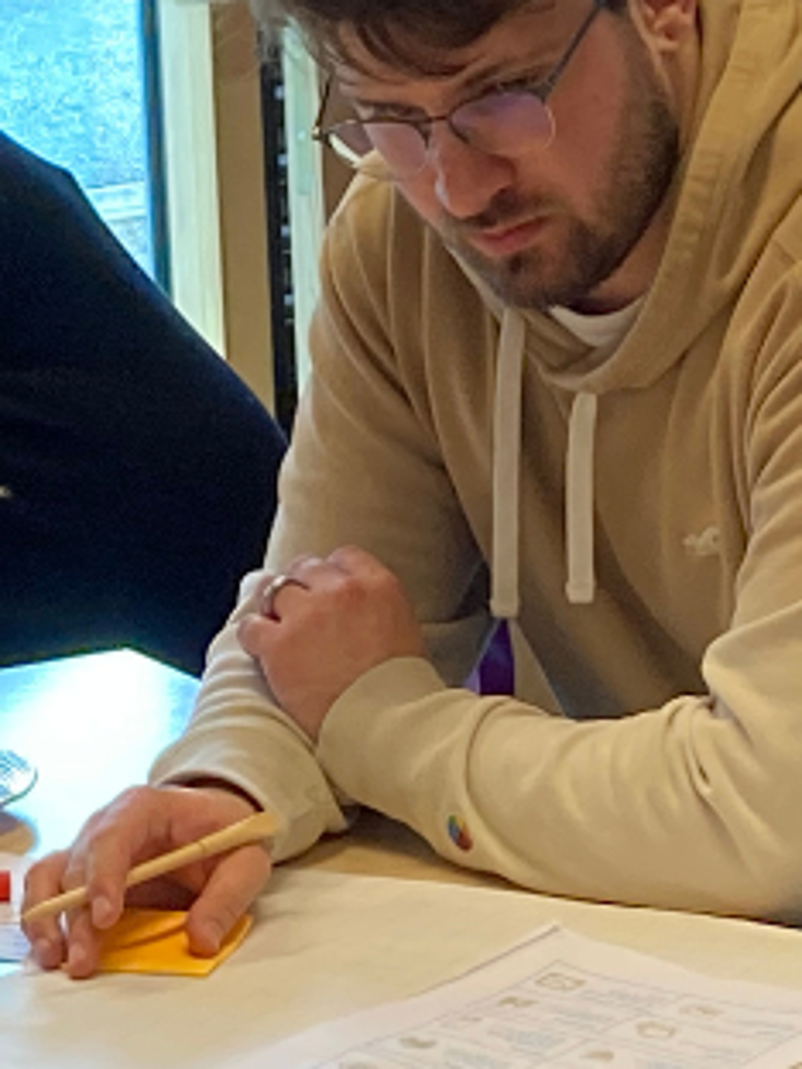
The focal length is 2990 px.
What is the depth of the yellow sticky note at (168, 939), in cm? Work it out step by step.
Opposite edges: (108, 934), (244, 941)
Physical size ≈ 6.5 cm
Size in pixels = √((244 − 108)² + (941 − 934)²) = 136 px
Distance from the camera = focal length × physical size ÷ size in pixels = 2990 × 6.5 ÷ 136 = 142.9 cm
